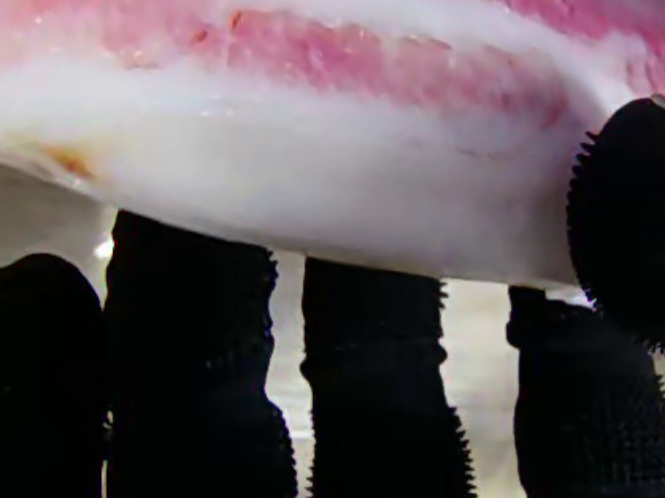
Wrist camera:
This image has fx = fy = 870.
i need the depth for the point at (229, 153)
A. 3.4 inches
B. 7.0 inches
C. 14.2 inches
A
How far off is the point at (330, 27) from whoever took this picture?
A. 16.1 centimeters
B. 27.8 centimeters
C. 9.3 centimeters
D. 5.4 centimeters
C
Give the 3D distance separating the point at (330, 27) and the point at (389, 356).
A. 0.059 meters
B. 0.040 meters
B
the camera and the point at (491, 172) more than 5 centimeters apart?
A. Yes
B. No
A
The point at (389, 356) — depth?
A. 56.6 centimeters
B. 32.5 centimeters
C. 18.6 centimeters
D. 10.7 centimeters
D
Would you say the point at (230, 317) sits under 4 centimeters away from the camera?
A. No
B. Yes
A
